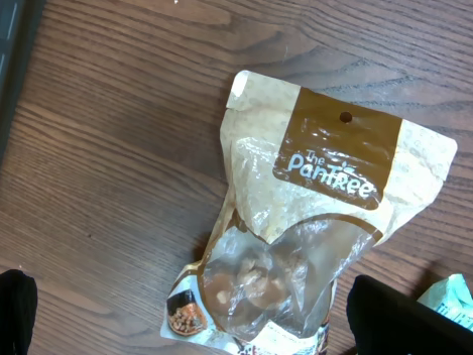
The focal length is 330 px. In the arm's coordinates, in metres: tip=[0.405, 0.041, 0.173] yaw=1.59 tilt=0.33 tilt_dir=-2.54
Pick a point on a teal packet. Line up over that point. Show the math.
Teal packet: pixel (446, 298)
Where the gripper would land: (227, 180)
Offset right in the image ≈ 0.155 m
Offset up in the image ≈ -0.072 m
Image right, in the arm's axes = (cos(yaw), sin(yaw)) = (cos(1.59), sin(1.59)) = (-0.019, 1.000)
Image up, in the arm's axes = (-sin(yaw), cos(yaw)) = (-1.000, -0.019)
Move = offset right × image right + offset up × image up = 0.155 × (-0.019, 1.000) + (-0.072) × (-1.000, -0.019) = (0.069, 0.156) m
Goal = tip + move = (0.405, 0.041) + (0.069, 0.156) = (0.474, 0.197) m
Distance to move = √(0.069² + 0.156²) = 0.171 m
Lined up to begin with (within 0.02 m)? 0.171 ≥ 0.02, so no
